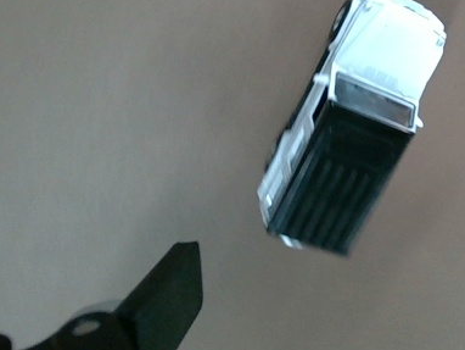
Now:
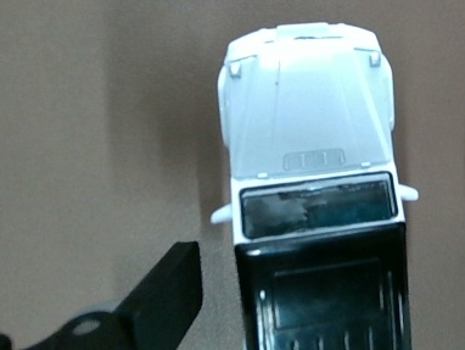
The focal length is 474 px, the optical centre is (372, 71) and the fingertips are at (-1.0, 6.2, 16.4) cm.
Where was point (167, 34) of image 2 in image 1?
out of view
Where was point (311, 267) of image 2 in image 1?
[359, 128]
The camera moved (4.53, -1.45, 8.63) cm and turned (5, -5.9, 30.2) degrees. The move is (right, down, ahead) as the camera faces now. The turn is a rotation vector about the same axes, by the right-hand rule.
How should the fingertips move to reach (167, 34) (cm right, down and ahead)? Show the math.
Same point in image 1: out of view, so can't triangulate
Depth by eye ≈ 15.2 cm
Right of the camera = (x - centre x) * depth / focal length = (167 - 372) * 15.2 / 474 = -6.6 cm
Down from the camera = (y - centre y) * depth / focal length = (34 - 71) * 15.2 / 474 = -1.2 cm
Offset = (right, down, depth) - fingertips = (-6.6, -1.2, 15.2) - (-1.0, 6.2, 16.4) = (-5.6, -7.4, -1.2) cm
Between the fingers? no
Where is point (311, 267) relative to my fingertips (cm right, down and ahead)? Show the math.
Same point in image 1: (359, 128)
Lens distortion: small
Without the rotation = (359, 128) rotated by (-5, 5.9, -30.2) degrees = (448, 155)
Parallax in x = 448 - 311 = 137 px
Pixels from centre = 448 - 372 = 76 px
Depth = (focal length * move right - pixels from centre * move ahead) / parallax = (474 * 4.53 - 76 * 8.63) / 137 = (2147.22 - 655.88) / 137 = 1491.34 / 137 = 10.9 cm
Right of the camera = (x - centre x) * depth / focal length = (311 - 372) * 10.9 / 474 = -1.4 cm
Down from the camera = (y - centre y) * depth / focal length = (267 - 71) * 10.9 / 474 = 4.5 cm
Offset = (right, down, depth) - fingertips = (-1.4, 4.5, 10.9) - (-1.0, 6.2, 16.4) = (-0.4, -1.7, -5.5) cm
Between the fingers? no
